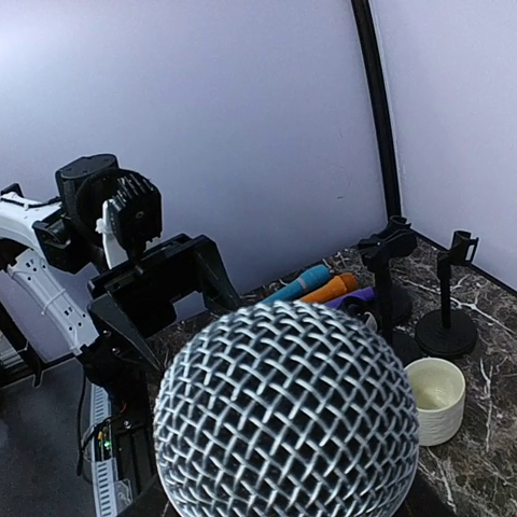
Question: In camera depth, does carrying the white mug to the microphone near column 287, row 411 take it farther from the lens or closer to the lens?
A: closer B: farther
Answer: A

Question: If a person nudged the white mug into line with the gripper, toward which side of the image would they nudge it?
A: right B: left
Answer: B

Question: Horizontal position check: is the white mug right or left of the microphone in the image?
A: left B: right
Answer: B

Question: Considering only up and down in the image, which one takes the gripper toward the microphone?
A: down B: up
Answer: B

